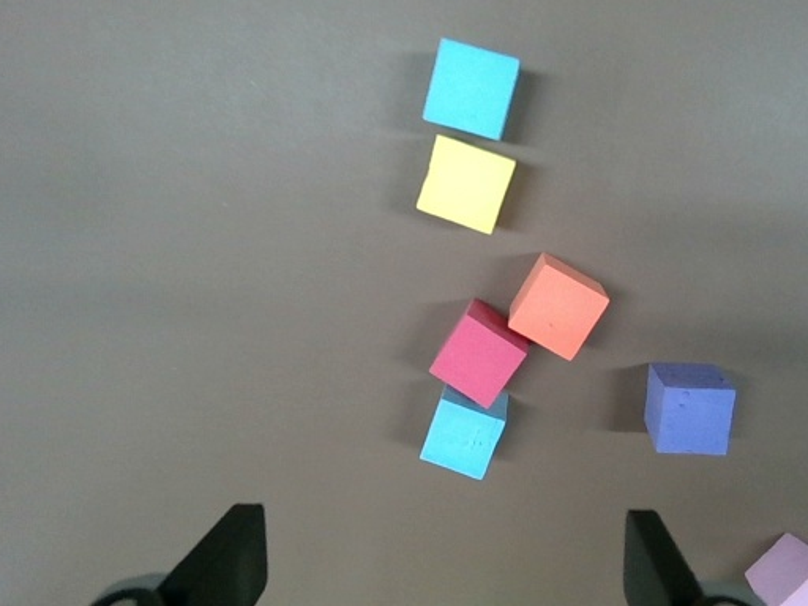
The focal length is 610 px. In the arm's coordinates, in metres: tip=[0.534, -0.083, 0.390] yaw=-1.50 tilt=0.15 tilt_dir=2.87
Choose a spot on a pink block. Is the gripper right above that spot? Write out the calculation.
Pink block: pixel (482, 354)
Going straight down, the gripper lands at: (495, 278)
Offset right in the picture ≈ -0.010 m
Offset up in the picture ≈ -0.052 m
Picture right, in the arm's axes = (cos(yaw), sin(yaw)) = (cos(-1.50), sin(-1.50)) = (0.071, -0.997)
Picture up, in the arm's axes = (-sin(yaw), cos(yaw)) = (0.997, 0.071)
Move = offset right * picture right + offset up * picture up = -0.010 * (0.071, -0.997) + (-0.052) * (0.997, 0.071) = (-0.053, 0.006) m
New position = tip + move = (0.534, -0.083) + (-0.053, 0.006) = (0.481, -0.077) m
Distance to move = sqrt((-0.053)^2 + 0.006^2) = 0.053 m
Lined up (within 0.02 m)? 0.053 >= 0.02, so no
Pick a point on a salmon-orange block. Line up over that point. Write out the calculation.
Salmon-orange block: pixel (559, 306)
Going straight down, the gripper lands at: (495, 278)
Offset right in the picture ≈ 0.053 m
Offset up in the picture ≈ -0.012 m
Picture right, in the arm's axes = (cos(yaw), sin(yaw)) = (cos(-1.50), sin(-1.50)) = (0.071, -0.997)
Picture up, in the arm's axes = (-sin(yaw), cos(yaw)) = (0.997, 0.071)
Move = offset right * picture right + offset up * picture up = 0.053 * (0.071, -0.997) + (-0.012) * (0.997, 0.071) = (-0.008, -0.054) m
New position = tip + move = (0.534, -0.083) + (-0.008, -0.054) = (0.526, -0.137) m
Distance to move = sqrt((-0.008)^2 + (-0.054)^2) = 0.055 m
Already lined up (within 0.02 m)? 0.055 >= 0.02, so no
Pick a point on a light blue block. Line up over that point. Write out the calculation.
Light blue block: pixel (474, 81)
Going straight down, the gripper lands at: (495, 278)
Offset right in the picture ≈ -0.011 m
Offset up in the picture ≈ 0.160 m
Picture right, in the arm's axes = (cos(yaw), sin(yaw)) = (cos(-1.50), sin(-1.50)) = (0.071, -0.997)
Picture up, in the arm's axes = (-sin(yaw), cos(yaw)) = (0.997, 0.071)
Move = offset right * picture right + offset up * picture up = -0.011 * (0.071, -0.997) + 0.160 * (0.997, 0.071) = (0.159, 0.022) m
New position = tip + move = (0.534, -0.083) + (0.159, 0.022) = (0.693, -0.061) m
Distance to move = sqrt(0.159^2 + 0.022^2) = 0.161 m
Already lined up (within 0.02 m)? 0.161 >= 0.02, so no
